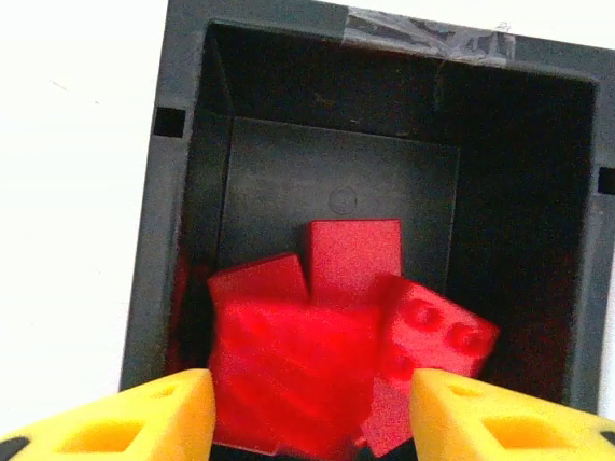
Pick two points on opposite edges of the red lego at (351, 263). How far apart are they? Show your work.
Physical size: about 3.2 cm
Edge pixels: (309, 263), (401, 263)
Size in the image = 401 - 309 = 92 px
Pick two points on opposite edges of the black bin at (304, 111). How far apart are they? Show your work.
Physical size: about 11.9 cm
Edge pixels: (146, 183), (614, 239)
Size in the image = sqrt((614 - 146)^2 + (239 - 183)^2) = 471 px
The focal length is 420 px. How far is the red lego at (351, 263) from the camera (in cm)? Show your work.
Distance = focal length * physical size / size in the image = 420 * 3.2 / 92 = 14.6 cm
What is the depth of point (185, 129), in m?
0.099
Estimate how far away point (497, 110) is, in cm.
13.5
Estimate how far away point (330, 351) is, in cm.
13.5
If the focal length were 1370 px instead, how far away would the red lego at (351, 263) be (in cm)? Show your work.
Distance = focal length * physical size / size in the image = 1370 * 3.2 / 92 = 47.7 cm
